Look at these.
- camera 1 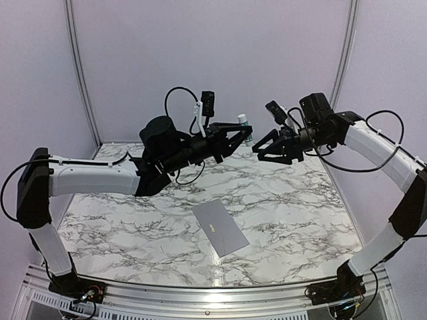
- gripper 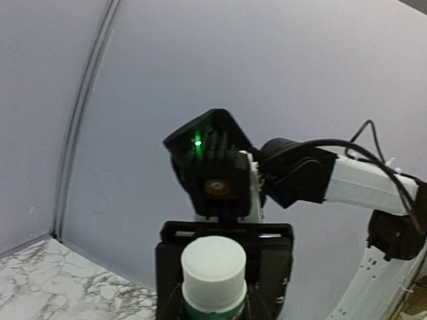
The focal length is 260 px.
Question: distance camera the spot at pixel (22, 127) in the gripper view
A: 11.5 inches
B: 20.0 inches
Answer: B: 20.0 inches

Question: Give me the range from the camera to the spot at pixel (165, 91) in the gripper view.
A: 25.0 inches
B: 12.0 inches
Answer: A: 25.0 inches

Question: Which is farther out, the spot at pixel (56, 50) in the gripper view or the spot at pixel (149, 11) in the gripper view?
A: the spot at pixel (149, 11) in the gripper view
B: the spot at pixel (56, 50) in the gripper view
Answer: A: the spot at pixel (149, 11) in the gripper view

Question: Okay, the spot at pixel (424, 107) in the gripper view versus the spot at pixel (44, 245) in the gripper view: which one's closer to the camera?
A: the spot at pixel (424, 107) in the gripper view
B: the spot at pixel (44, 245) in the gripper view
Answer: A: the spot at pixel (424, 107) in the gripper view

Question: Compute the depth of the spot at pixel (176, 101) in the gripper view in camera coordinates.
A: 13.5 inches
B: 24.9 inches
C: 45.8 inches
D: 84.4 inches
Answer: B: 24.9 inches

